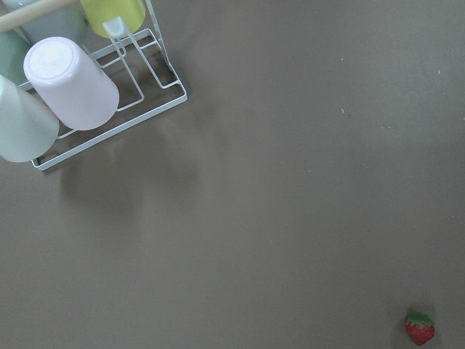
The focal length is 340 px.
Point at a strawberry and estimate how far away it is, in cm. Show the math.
Position in the image: (418, 325)
Endpoints: (408, 334), (431, 319)
Apparent span = √((431 − 408)² + (334 − 319)²) = 27 px
Actual span ≈ 3.2 cm
Distance from the camera = focal length × actual span ÷ apparent span = 340 × 3.2 ÷ 27 = 40.3 cm
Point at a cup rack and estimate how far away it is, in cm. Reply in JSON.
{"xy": [134, 61], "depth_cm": 50.8}
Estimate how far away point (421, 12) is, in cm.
53.8
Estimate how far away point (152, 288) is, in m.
0.415
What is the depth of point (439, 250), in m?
0.430
